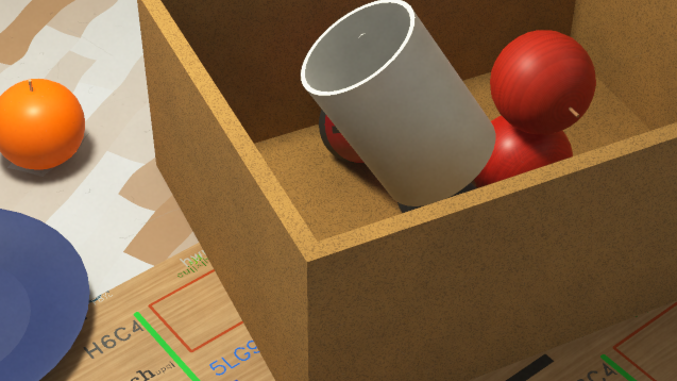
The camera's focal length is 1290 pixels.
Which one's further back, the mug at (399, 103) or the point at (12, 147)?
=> The point at (12, 147) is the farther one.
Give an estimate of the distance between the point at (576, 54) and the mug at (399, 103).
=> 179 millimetres
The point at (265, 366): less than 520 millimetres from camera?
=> Nope.
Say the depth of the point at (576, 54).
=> Somewhere near 909 millimetres.
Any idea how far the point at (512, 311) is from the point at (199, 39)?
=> Looks like 314 millimetres.
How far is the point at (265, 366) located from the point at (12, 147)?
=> Best guess: 280 millimetres.
